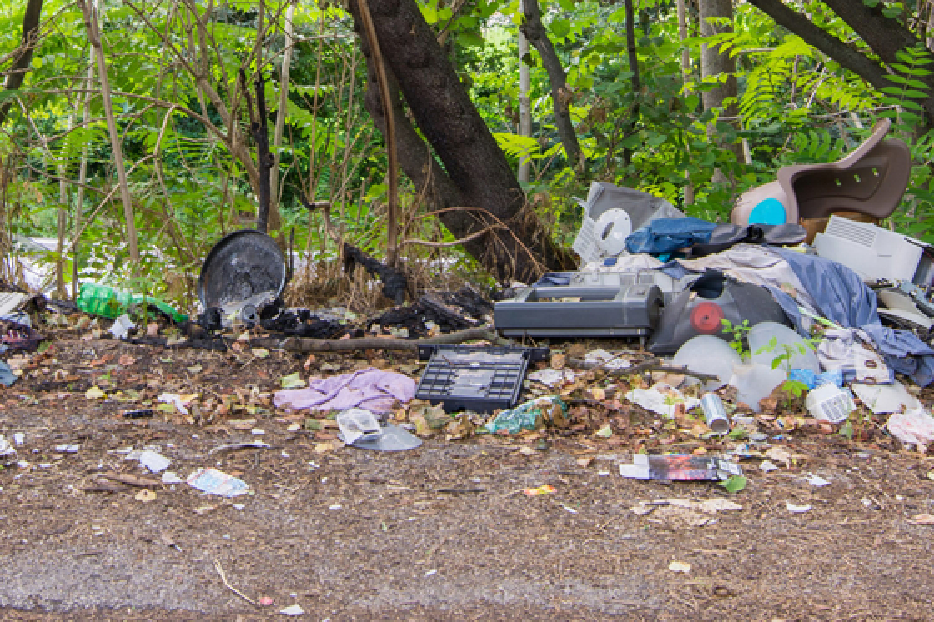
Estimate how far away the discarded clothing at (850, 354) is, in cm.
425.4
